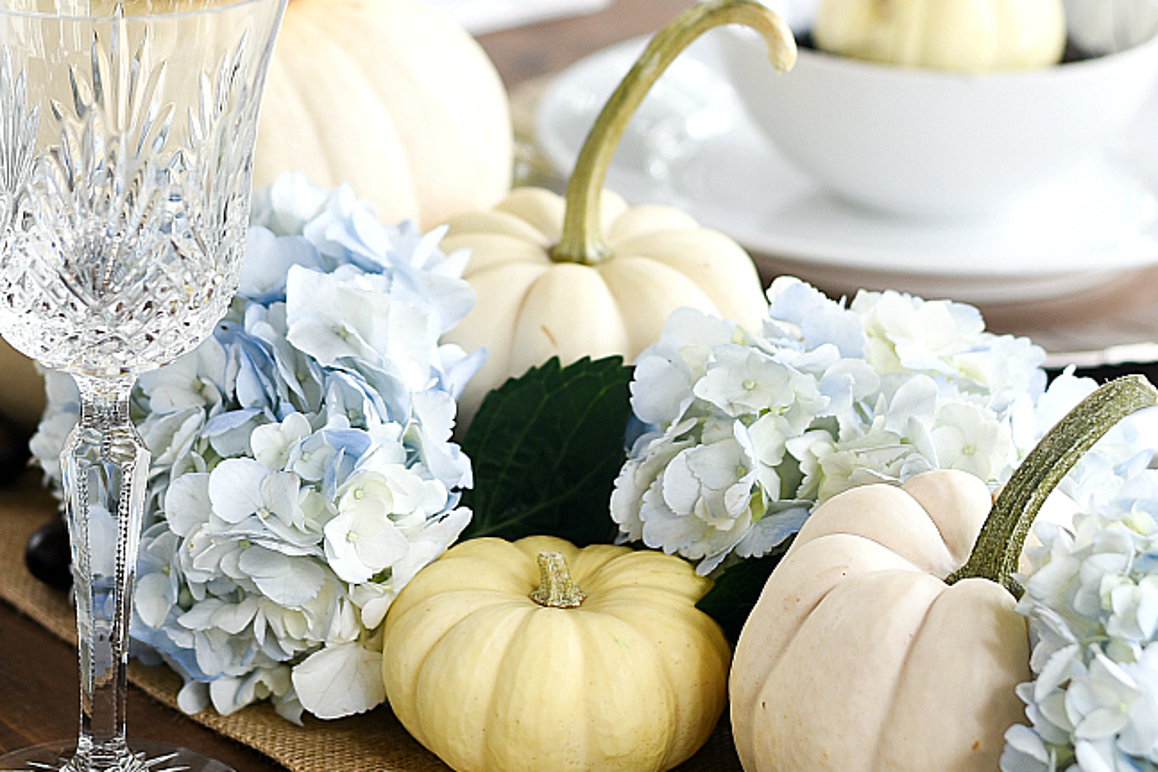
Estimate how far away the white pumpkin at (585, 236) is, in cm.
85.8
